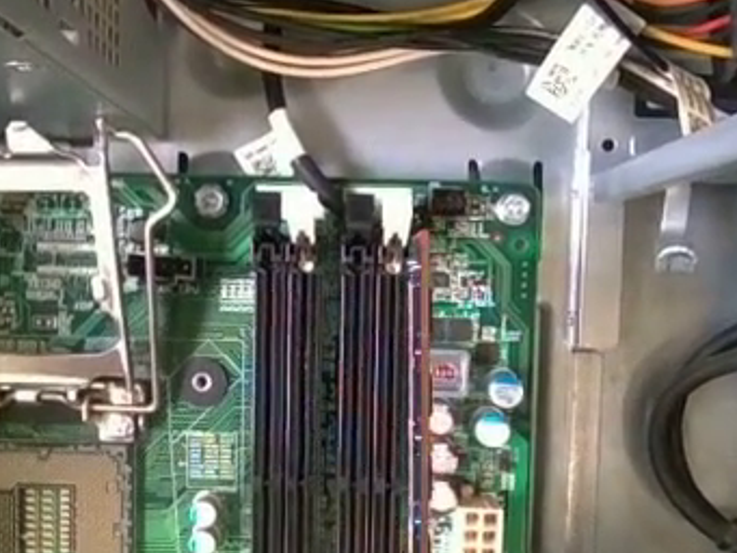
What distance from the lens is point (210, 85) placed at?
0.216 m

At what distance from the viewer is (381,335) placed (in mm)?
201

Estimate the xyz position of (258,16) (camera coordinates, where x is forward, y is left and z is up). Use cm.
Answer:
(19.9, 2.5, 5.9)

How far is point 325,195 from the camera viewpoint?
7.72 inches

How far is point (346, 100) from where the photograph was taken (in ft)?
0.712

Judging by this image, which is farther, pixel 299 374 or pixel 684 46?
pixel 299 374

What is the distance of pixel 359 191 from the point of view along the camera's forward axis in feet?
0.673

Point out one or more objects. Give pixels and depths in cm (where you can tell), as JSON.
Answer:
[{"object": "open processor socket", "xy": [48, 523], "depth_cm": 20.5}, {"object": "ram", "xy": [420, 424]}]

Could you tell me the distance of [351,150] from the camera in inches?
8.54

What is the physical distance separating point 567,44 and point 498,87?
0.040 meters

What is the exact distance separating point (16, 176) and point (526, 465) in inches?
5.29

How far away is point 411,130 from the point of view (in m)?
0.218

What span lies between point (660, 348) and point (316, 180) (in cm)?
10.0

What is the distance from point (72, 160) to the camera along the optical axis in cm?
18.0

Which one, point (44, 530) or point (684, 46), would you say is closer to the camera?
point (684, 46)

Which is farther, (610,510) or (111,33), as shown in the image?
(610,510)

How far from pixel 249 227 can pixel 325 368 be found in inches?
1.51

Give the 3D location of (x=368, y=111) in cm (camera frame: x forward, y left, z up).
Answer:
(21.7, 0.0, 4.1)
